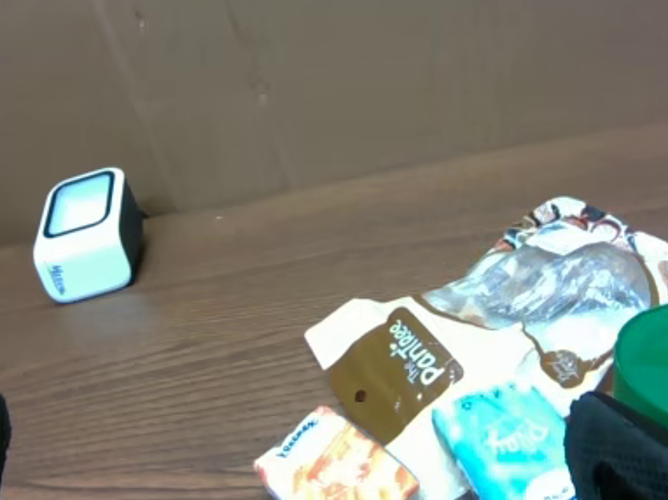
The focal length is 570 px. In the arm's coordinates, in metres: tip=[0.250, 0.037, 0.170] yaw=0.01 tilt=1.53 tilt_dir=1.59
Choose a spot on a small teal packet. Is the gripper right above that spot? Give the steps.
Small teal packet: at (499, 425)
Going straight down, the gripper lands: below the image
Error right in the image ≈ 0.052 m
Error up in the image ≈ 0.113 m
Image right, in the arm's axes = (cos(yaw), sin(yaw)) = (cos(0.01), sin(0.01)) = (1.000, 0.010)
Image up, in the arm's axes = (-sin(yaw), cos(yaw)) = (-0.010, 1.000)
Move = error right × image right + error up × image up = 0.052 × (1.000, 0.010) + 0.113 × (-0.010, 1.000) = (0.051, 0.114) m
Goal = tip + move = (0.250, 0.037) + (0.051, 0.114) = (0.301, 0.151) m
Distance to move = √(0.051² + 0.114²) = 0.125 m
Lined up (within 0.02 m)? 0.125 ≥ 0.02, so no
